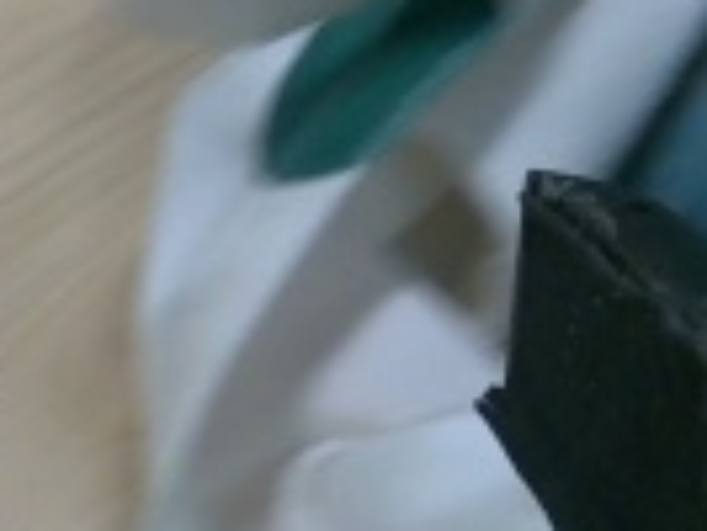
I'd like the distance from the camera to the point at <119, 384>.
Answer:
~23.6 cm
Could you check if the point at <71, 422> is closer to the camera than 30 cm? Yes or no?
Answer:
Yes
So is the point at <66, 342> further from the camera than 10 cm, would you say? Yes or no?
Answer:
Yes
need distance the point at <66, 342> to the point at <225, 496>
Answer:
~5.8 cm
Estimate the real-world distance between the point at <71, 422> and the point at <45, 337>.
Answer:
~2.1 cm
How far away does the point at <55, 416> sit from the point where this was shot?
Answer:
~22.8 cm
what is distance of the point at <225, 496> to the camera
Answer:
~20.1 cm
